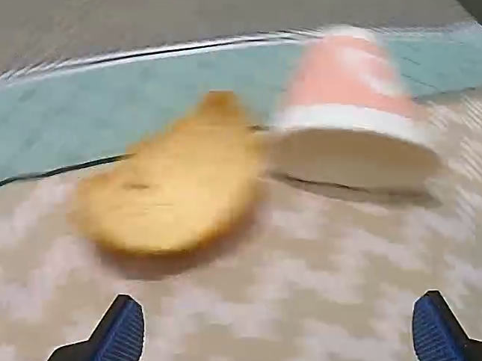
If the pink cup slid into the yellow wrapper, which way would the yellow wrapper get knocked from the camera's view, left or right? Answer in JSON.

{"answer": "left"}

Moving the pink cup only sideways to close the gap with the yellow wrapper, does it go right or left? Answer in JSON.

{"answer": "left"}

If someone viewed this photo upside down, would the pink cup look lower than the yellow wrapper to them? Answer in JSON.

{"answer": "yes"}

